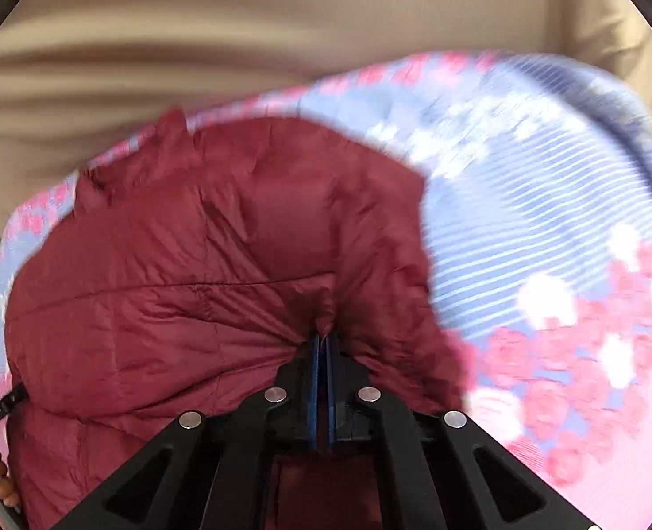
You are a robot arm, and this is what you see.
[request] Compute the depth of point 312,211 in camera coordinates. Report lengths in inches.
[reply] 5.1 in
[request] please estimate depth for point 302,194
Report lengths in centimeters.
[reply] 13.2 cm
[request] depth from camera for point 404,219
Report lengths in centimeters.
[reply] 13.4 cm
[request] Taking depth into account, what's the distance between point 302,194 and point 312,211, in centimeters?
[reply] 1.1 cm
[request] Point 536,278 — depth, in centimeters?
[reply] 12.8 cm
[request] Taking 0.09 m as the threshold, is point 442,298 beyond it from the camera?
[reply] yes
